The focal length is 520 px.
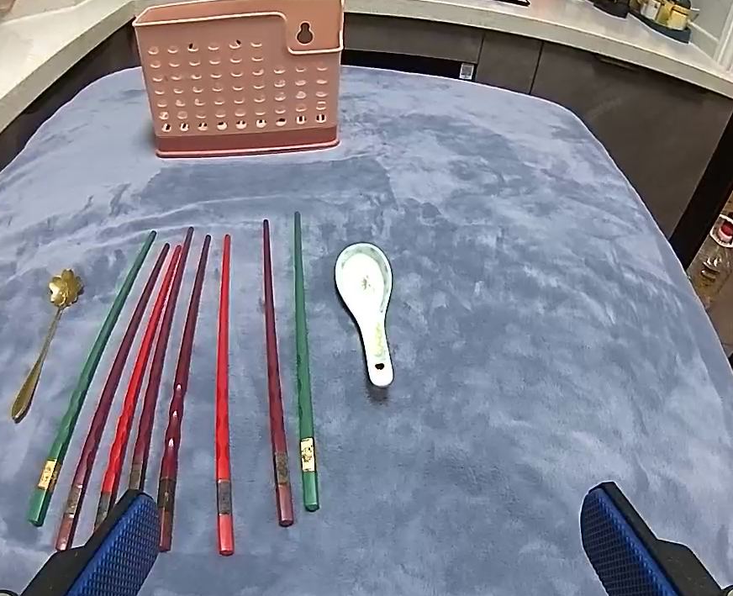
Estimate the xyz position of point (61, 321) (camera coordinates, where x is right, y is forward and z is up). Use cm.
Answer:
(-21.6, 32.4, -1.2)

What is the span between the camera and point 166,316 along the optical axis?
333mm

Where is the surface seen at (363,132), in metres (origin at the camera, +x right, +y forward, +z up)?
(-0.003, 0.527, 0.174)

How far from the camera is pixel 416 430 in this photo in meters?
0.29

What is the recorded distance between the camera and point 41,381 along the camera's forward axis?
290 millimetres

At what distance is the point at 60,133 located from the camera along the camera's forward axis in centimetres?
52.2

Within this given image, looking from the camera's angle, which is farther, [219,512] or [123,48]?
[123,48]

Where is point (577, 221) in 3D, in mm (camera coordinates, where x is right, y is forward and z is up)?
(188, 436, 71)

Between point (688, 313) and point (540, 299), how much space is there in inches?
5.51

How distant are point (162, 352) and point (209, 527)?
0.12 meters

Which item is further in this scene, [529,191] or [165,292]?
[529,191]

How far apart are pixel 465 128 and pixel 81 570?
551 mm

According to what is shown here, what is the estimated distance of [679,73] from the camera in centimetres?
89.6

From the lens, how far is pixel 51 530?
22.5cm

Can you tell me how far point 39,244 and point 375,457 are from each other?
0.33 m

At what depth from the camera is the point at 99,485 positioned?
247 mm

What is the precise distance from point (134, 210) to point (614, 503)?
42.8 cm

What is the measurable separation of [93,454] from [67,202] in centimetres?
27.2

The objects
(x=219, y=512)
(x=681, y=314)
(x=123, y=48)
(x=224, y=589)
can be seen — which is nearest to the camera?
(x=224, y=589)

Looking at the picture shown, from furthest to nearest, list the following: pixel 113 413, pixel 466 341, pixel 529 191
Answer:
pixel 529 191, pixel 466 341, pixel 113 413

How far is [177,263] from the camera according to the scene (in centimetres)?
37.1

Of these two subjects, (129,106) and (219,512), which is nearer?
(219,512)

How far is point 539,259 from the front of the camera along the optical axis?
0.40m
